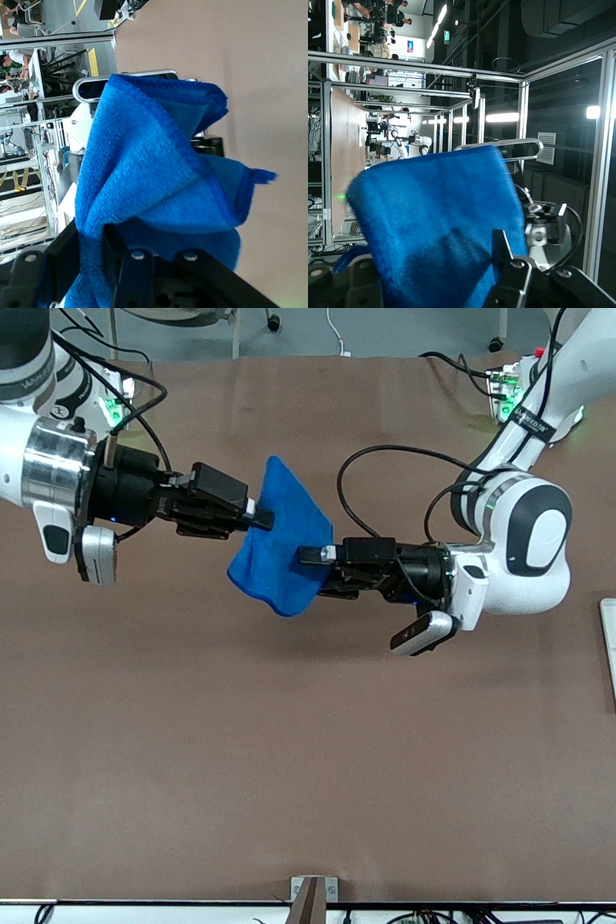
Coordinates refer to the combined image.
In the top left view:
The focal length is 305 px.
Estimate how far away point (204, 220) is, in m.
0.141
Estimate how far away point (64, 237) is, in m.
0.133
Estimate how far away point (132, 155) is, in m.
0.140
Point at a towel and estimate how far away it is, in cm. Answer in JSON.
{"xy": [157, 182], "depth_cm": 13.8}
